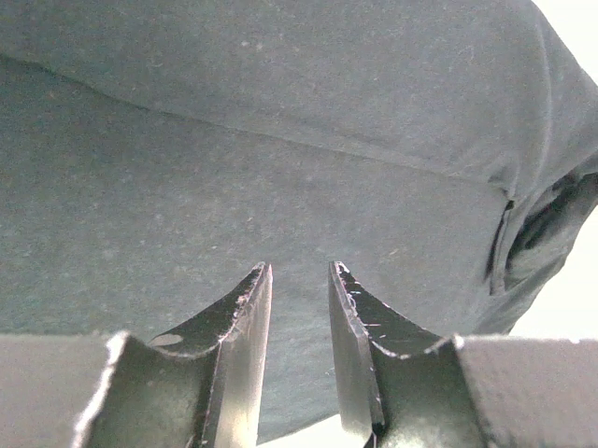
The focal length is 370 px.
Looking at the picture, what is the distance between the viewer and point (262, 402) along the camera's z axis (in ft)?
0.986

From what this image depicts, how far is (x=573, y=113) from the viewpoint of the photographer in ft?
1.159

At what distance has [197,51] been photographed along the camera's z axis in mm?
152

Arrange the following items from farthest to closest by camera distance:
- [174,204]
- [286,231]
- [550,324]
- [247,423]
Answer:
1. [550,324]
2. [286,231]
3. [174,204]
4. [247,423]

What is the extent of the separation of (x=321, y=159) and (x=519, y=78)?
0.184m

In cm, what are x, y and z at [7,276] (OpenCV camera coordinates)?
(-12.4, 2.1, 15.3)

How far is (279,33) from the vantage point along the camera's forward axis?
16.7 centimetres

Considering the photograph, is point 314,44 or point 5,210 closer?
point 5,210

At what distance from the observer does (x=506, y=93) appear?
0.282 metres

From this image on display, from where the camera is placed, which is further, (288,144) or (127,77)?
(288,144)

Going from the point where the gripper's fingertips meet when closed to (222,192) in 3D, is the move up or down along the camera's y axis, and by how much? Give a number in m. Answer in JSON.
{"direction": "up", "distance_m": 0.036}

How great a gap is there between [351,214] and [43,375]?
0.231 m

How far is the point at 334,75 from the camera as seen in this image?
193 millimetres

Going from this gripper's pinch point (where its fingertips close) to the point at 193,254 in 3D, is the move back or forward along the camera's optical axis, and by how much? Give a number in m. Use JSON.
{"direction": "forward", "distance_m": 0.050}

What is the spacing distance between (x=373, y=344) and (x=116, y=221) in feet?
0.466

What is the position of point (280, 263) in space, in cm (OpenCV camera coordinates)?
(-1.4, 2.4, 23.9)

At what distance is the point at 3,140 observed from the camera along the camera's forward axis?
0.131 metres

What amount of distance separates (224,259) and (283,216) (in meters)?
0.043

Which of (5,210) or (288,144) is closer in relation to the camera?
(5,210)

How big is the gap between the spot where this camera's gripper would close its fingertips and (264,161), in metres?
0.073

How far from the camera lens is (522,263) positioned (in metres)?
0.445

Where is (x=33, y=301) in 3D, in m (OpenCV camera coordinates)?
(-0.121, 0.033, 0.163)

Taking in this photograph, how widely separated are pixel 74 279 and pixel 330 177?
5.82 inches

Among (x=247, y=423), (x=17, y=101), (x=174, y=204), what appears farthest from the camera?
(x=174, y=204)

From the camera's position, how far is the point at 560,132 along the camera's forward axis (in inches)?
14.01

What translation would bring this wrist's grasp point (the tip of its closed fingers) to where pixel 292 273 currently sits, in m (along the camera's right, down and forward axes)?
(-0.004, 0.014, 0.100)

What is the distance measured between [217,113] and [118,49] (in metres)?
0.046
